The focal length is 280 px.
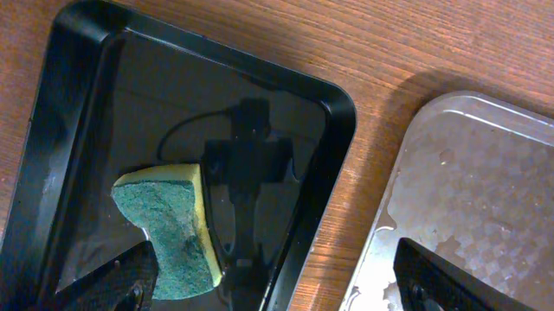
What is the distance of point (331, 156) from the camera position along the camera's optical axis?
20.8 centimetres

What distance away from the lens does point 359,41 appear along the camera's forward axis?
0.216 m

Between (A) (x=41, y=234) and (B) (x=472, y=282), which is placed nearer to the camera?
(B) (x=472, y=282)

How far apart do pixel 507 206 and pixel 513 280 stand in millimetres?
74

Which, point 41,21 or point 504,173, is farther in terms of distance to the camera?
point 504,173

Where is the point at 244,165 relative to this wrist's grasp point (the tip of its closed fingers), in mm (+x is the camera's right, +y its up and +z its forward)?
(-25, 26, 124)

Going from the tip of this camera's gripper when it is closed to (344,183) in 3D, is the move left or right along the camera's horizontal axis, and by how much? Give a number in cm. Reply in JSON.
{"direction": "right", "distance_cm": 5.5}

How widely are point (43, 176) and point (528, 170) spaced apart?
1.263 feet

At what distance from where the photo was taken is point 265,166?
221 millimetres

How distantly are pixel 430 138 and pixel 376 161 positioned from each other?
49mm

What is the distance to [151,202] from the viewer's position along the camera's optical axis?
0.616 ft

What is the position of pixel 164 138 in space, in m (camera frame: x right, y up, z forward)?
(-0.085, 0.013, 0.211)

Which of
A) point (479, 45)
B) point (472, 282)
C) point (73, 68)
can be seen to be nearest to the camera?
point (472, 282)

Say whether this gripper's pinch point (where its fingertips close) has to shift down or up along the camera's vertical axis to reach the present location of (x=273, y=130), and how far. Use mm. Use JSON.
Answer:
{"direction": "up", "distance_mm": 53}

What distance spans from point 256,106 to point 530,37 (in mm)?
232

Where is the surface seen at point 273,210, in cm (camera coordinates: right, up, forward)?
(-0.4, -4.4, 22.8)

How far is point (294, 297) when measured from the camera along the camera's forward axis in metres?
0.244

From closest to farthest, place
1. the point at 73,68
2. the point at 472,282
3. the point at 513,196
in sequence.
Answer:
the point at 472,282, the point at 73,68, the point at 513,196

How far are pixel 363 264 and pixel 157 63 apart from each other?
233mm

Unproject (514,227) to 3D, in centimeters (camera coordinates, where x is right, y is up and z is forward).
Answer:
(21.5, -6.5, 25.2)

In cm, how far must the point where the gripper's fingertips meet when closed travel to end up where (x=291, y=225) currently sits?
13.8

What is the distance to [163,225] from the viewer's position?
0.631 ft

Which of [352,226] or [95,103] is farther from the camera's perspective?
[352,226]

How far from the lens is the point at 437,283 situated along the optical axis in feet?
0.236

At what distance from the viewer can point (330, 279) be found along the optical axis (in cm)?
24.3

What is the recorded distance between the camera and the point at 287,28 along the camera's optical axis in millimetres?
210
